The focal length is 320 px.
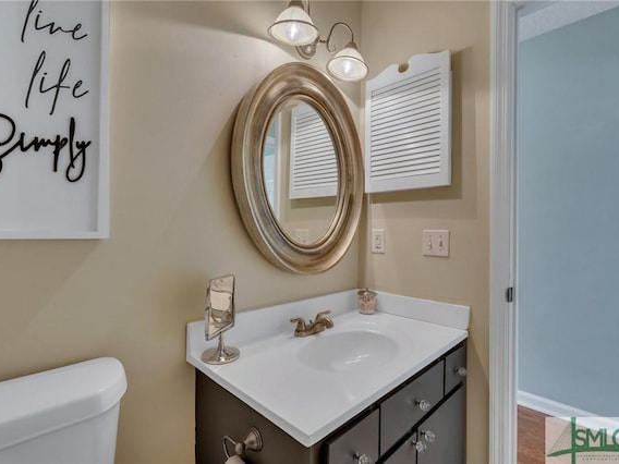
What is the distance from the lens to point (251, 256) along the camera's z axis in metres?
1.17

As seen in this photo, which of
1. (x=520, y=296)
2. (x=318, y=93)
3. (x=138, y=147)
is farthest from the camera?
(x=520, y=296)

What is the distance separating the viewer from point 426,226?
1.42m

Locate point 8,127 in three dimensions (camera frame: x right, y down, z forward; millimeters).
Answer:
(-666, -230, 715)

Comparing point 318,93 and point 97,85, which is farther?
point 318,93

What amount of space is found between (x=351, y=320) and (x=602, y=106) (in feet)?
6.57

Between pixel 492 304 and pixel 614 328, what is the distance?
133cm

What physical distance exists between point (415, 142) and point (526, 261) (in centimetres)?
144

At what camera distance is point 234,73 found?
1.13 metres

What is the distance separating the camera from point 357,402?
758mm

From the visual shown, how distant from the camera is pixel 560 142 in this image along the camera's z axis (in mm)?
2072

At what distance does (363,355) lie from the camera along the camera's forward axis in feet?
4.28

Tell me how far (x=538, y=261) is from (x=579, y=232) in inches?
11.3

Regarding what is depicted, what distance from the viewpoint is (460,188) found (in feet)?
4.36

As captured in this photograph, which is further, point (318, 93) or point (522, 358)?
point (522, 358)

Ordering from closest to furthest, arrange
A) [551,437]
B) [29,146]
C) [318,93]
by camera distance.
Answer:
[29,146] → [318,93] → [551,437]

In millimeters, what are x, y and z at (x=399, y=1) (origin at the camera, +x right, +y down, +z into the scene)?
(419, -1076, 1518)

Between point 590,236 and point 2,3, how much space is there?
2753 millimetres

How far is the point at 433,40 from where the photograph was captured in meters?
1.41

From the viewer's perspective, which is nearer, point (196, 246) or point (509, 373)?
point (196, 246)

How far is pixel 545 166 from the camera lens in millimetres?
2133

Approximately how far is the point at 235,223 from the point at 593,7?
2.41 metres

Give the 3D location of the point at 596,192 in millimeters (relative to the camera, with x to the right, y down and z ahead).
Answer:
(1728, -239, 1963)
